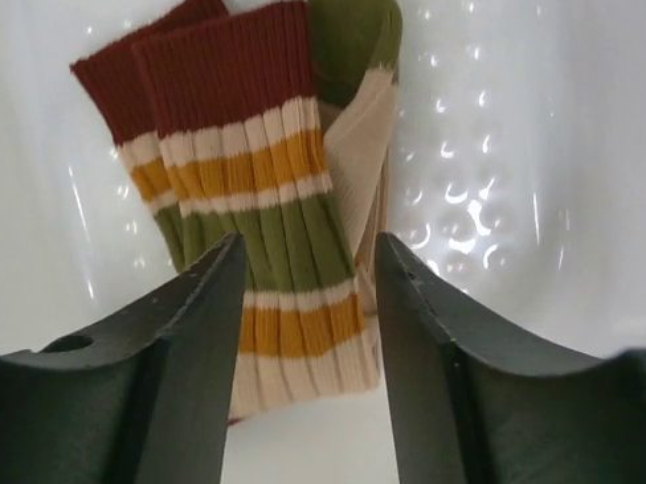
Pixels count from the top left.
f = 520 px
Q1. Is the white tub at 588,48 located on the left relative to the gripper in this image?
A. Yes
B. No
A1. B

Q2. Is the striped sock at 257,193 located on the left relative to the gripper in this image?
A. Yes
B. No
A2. A

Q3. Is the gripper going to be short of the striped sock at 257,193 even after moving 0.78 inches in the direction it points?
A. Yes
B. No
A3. A

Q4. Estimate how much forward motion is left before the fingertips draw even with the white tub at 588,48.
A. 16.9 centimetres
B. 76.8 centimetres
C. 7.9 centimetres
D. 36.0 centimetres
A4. C

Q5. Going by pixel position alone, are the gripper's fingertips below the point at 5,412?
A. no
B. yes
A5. A

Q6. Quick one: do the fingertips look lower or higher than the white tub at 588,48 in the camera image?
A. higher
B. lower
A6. B

